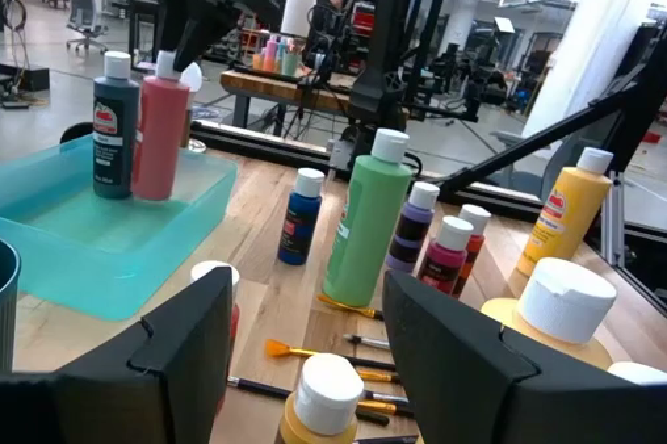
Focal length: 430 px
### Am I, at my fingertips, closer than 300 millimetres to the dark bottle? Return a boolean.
false

